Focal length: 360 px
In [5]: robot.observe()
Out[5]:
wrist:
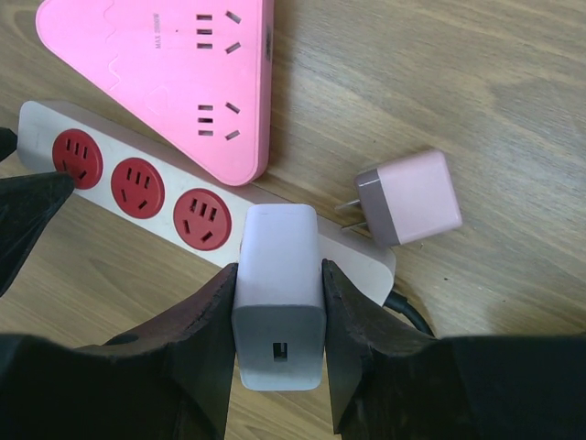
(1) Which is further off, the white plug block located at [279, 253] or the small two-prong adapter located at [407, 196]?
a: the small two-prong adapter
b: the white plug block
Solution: a
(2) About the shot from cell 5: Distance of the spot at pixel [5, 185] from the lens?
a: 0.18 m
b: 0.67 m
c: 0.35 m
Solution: a
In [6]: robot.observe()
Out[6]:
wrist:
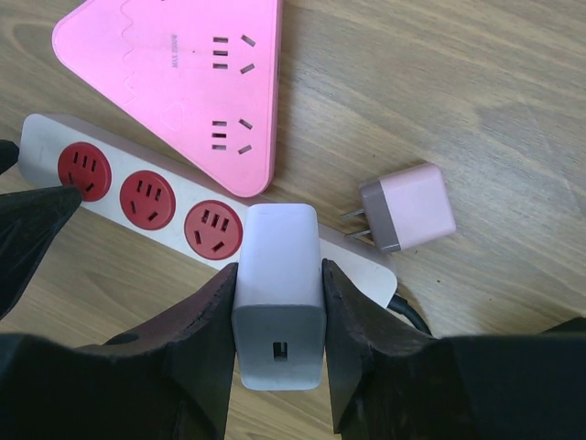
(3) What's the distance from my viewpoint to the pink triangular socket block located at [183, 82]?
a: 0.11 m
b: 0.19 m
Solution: b
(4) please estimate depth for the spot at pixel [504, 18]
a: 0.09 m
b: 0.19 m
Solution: b
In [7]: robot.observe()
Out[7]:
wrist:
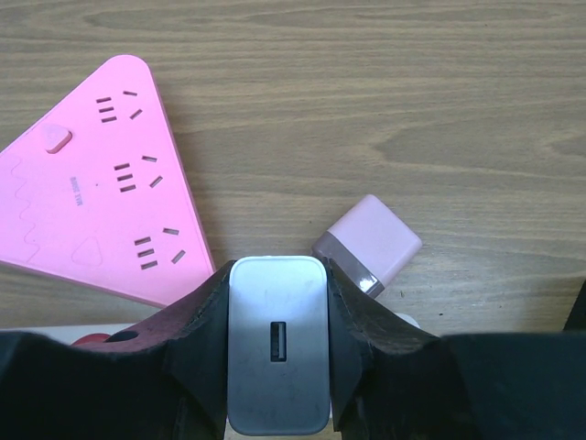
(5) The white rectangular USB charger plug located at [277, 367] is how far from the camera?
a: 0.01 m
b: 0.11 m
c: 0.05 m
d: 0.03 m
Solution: b
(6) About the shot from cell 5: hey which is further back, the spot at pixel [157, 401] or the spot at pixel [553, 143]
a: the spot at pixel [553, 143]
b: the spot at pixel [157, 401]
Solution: a
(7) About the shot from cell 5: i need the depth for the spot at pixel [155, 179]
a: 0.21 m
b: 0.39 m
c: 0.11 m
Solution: a
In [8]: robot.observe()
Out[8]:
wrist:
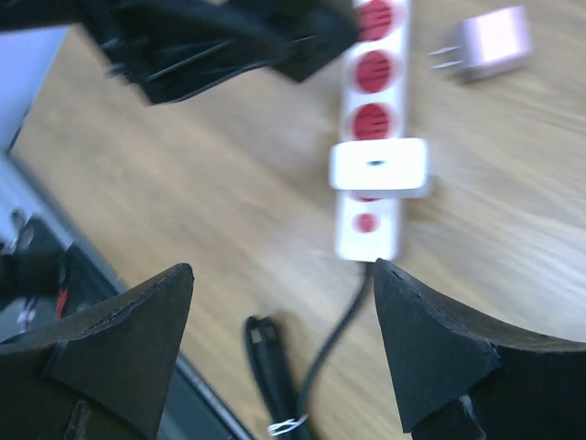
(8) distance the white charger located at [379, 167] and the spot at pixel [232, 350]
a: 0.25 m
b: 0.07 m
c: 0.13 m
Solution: a
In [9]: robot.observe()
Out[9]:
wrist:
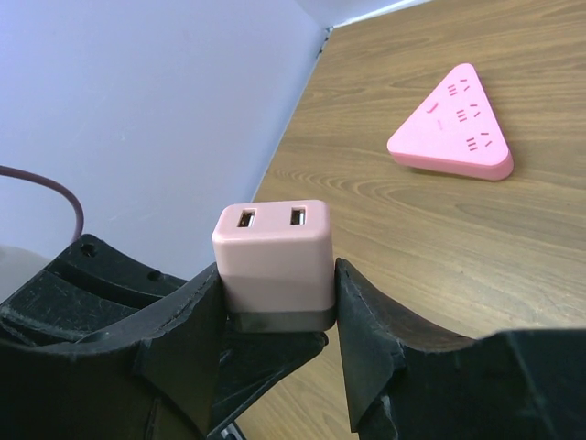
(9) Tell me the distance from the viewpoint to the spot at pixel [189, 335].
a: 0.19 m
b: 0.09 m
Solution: b
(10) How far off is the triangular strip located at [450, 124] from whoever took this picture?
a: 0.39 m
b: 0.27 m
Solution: a
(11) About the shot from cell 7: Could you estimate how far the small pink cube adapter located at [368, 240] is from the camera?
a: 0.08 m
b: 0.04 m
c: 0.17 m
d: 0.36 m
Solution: c
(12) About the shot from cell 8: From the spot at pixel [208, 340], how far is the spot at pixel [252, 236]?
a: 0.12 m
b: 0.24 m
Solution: a
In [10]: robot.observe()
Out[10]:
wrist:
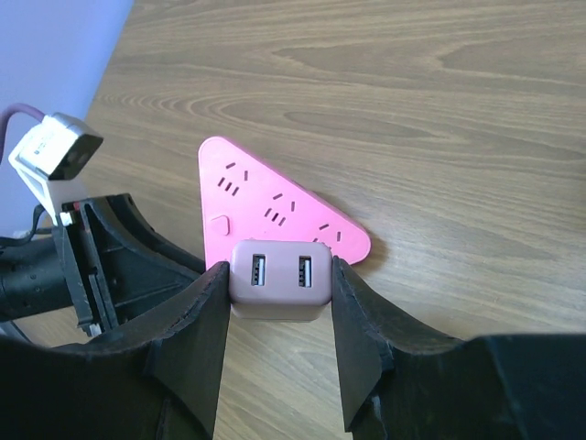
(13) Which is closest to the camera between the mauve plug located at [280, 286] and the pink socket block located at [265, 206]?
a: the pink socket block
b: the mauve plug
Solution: b
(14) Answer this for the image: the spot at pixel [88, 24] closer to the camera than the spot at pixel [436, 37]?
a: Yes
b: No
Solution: b
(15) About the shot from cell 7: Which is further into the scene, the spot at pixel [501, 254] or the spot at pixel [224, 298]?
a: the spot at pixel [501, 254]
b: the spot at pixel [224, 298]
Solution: a
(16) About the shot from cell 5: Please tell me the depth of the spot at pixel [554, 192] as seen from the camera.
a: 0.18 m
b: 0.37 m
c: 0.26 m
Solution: a
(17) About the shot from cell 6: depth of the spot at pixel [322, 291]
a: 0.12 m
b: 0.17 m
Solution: a
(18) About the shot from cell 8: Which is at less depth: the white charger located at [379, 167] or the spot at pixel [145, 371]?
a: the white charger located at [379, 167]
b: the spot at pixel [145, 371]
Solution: b
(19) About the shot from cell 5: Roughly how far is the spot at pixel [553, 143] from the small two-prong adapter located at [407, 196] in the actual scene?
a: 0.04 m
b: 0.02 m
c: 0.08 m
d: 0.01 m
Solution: c
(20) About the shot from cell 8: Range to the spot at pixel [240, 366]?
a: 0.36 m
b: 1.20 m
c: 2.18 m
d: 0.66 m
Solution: a
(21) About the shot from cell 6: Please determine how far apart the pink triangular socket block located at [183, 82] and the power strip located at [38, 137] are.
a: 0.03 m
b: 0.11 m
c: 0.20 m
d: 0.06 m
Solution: b
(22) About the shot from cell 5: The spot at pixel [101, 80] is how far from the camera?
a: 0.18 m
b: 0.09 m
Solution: a
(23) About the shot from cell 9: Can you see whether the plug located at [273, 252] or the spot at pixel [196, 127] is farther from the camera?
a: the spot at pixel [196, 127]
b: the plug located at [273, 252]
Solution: a
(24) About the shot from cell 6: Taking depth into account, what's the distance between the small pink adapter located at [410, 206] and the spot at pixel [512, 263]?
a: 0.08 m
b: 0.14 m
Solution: a
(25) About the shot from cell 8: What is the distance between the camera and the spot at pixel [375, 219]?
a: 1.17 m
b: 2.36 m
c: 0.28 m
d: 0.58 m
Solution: c
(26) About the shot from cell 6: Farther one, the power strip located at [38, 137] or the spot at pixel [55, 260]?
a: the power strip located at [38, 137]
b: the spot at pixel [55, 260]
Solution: b
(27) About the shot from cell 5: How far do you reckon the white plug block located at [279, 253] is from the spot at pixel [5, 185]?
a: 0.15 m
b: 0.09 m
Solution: a
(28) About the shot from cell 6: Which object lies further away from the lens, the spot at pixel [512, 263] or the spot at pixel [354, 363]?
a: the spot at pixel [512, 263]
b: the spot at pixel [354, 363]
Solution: a
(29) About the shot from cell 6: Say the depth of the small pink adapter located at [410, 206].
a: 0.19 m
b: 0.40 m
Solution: a
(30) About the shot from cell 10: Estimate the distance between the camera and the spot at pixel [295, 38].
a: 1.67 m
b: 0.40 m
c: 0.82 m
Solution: b
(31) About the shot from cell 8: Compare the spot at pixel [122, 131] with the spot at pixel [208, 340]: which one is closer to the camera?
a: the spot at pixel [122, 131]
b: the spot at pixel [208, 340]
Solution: b
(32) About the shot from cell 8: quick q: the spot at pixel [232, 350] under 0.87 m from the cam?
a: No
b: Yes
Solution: b
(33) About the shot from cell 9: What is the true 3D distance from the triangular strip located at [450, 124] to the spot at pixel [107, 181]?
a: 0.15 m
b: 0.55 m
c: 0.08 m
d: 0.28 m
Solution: b
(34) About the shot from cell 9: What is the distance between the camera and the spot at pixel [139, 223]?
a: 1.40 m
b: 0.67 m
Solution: b
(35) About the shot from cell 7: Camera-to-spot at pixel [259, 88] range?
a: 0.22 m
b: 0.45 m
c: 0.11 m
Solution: a
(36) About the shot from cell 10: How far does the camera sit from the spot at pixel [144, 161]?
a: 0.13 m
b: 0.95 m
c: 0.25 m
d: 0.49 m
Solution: d
